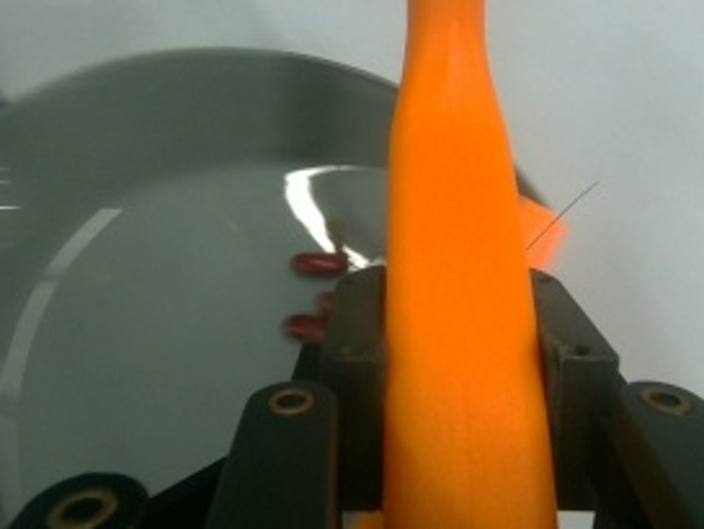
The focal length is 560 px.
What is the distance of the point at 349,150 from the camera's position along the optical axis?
0.196 meters

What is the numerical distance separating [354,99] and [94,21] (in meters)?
0.118

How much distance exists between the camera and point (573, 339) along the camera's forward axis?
0.078 m

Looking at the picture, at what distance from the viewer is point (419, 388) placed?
79 millimetres

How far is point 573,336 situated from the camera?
79 millimetres

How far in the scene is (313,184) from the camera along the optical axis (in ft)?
0.631

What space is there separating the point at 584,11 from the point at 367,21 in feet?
0.287

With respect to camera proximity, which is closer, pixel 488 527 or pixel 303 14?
pixel 488 527

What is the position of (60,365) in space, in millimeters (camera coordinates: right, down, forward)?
(-84, 29, 169)

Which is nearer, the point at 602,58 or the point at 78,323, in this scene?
the point at 78,323

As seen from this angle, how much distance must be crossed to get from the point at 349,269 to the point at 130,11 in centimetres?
15.3

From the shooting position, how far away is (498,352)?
0.263ft

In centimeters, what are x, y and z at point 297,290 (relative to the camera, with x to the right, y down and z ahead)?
(-1.6, 0.8, 17.4)

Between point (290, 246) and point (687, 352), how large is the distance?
12.3 cm

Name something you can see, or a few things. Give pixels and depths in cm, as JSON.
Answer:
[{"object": "pan", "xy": [109, 292], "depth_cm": 17.9}]

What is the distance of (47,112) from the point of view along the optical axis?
185mm

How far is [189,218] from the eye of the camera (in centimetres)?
19.0

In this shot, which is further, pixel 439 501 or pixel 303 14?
pixel 303 14
